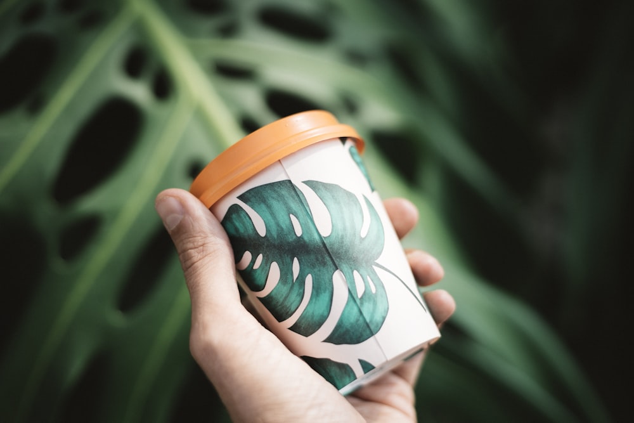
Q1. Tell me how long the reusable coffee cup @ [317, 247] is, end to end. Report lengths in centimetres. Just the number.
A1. 12.0

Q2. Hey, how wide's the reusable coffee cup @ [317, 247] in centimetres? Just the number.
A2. 7.1

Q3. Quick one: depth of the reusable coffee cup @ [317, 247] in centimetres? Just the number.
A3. 26.9

